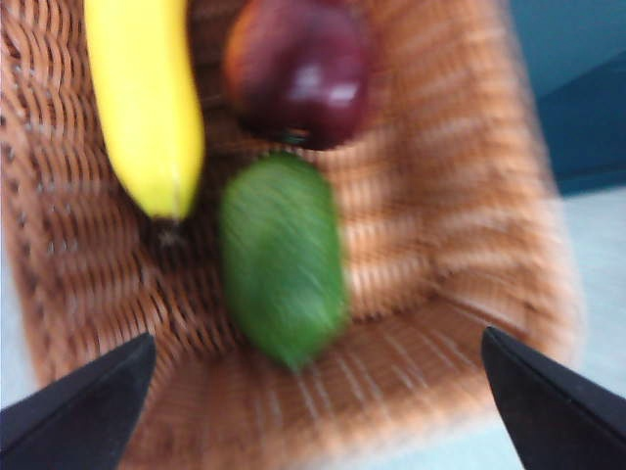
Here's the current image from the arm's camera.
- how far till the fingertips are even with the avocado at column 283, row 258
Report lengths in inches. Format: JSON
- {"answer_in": 1.7}
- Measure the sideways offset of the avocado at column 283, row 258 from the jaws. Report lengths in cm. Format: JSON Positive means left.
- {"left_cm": 1.5}
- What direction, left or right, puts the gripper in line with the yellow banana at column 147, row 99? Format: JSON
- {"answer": "left"}
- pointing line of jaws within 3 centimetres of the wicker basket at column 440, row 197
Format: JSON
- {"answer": false}
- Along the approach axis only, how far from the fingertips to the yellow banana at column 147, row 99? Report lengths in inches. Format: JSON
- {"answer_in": 2.9}
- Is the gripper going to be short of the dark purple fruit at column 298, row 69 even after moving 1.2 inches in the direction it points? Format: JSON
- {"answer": true}
